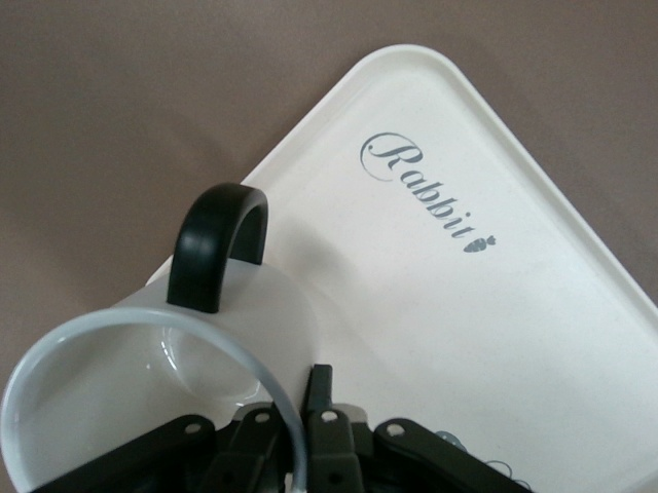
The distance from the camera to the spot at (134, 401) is 17 centimetres.
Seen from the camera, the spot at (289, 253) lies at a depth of 22 centimetres.
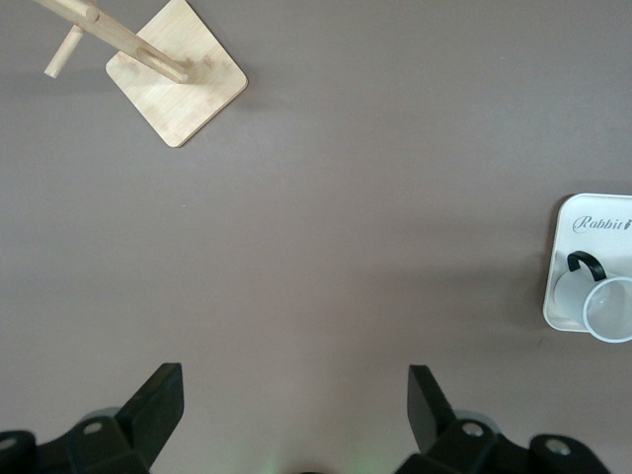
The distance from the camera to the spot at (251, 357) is 65 centimetres.
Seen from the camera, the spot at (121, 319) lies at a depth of 65 centimetres.
